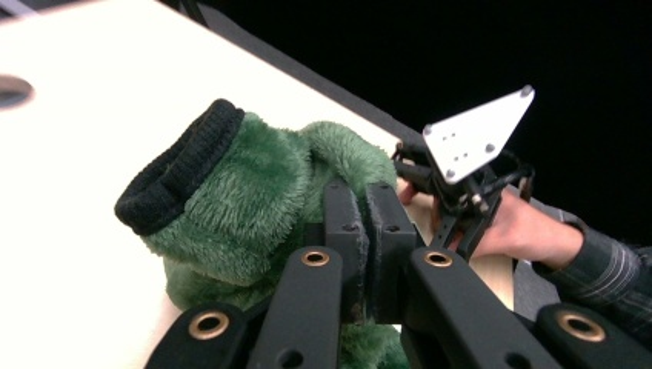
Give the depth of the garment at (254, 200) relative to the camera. 10.7 centimeters
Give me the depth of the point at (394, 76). 103.1 centimeters
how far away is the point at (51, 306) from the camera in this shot 20.8 centimeters
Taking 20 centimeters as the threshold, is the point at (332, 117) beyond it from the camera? Yes
